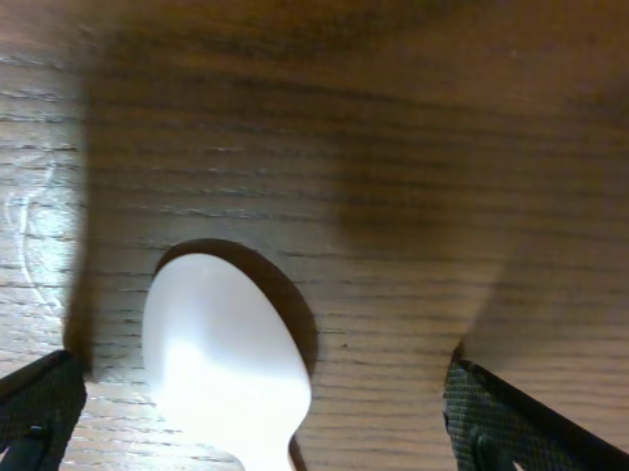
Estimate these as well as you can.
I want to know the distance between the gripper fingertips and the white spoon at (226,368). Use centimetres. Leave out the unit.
1.0
